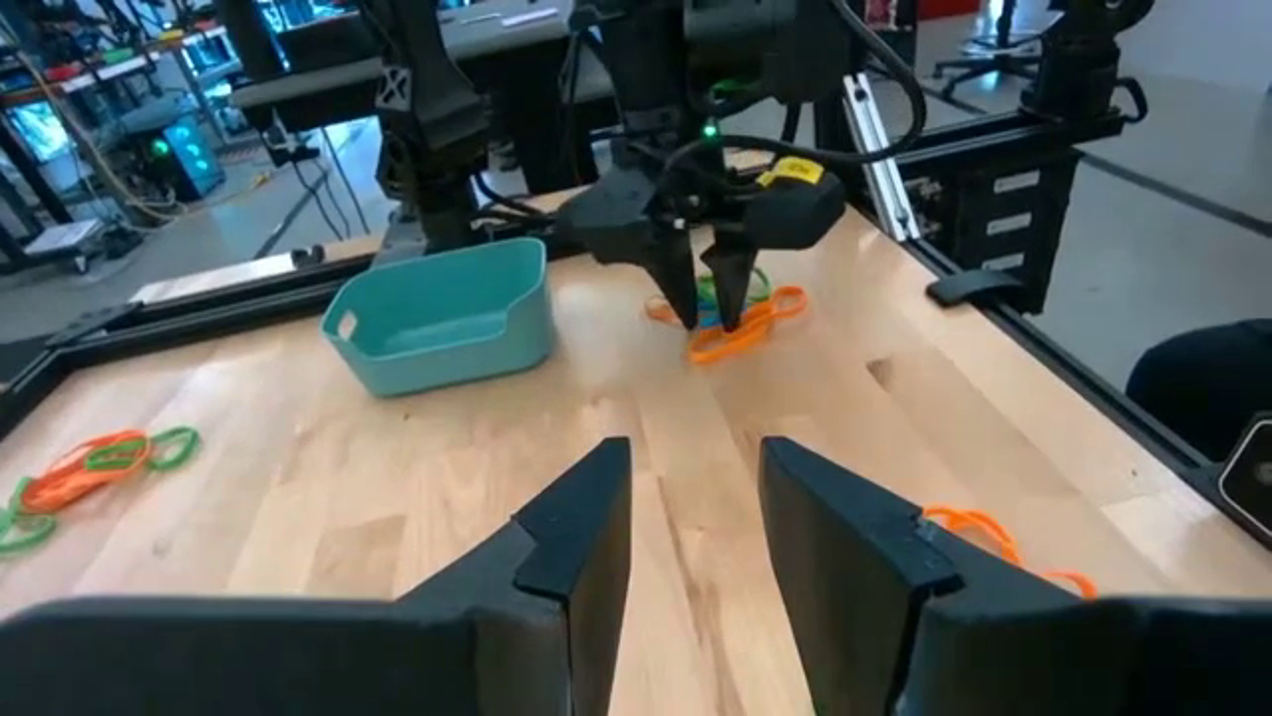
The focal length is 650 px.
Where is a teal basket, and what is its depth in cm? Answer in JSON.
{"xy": [440, 321], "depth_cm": 50.9}
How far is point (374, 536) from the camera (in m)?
0.35
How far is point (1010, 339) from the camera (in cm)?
38.8
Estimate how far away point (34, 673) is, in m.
0.04
